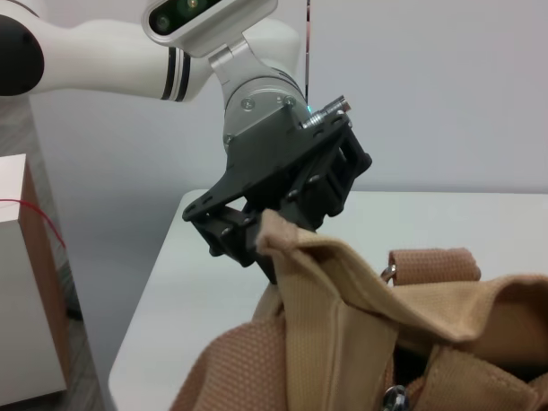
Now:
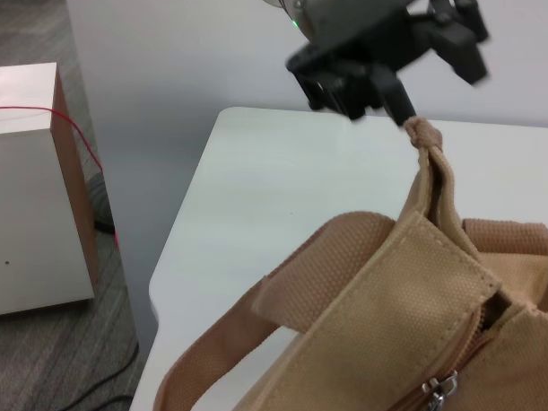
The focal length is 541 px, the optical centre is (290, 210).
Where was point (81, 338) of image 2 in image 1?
out of view
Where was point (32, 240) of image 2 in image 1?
[1, 334]
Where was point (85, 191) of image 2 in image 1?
[57, 279]
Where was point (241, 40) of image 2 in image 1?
[199, 129]
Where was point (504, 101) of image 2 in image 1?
[452, 170]
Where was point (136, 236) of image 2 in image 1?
[105, 324]
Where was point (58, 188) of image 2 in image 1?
[27, 279]
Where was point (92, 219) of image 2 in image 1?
[64, 307]
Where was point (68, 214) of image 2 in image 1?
[37, 304]
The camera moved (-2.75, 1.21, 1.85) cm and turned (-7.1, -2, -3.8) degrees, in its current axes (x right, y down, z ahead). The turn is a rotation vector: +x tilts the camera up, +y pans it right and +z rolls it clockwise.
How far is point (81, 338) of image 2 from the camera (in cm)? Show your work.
Match in image 1: out of view, so can't triangulate
Depth by eye ~ 144.9 cm
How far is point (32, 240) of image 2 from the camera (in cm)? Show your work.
Match in image 1: (1, 334)
Lens distortion: small
Corrected for the turn = (1, 334) rotated by (7.1, 2, 3.8) degrees = (25, 246)
Shift in x = 25 - 32 = -7 px, too small to triangulate
Depth by eye ~ 133.6 cm
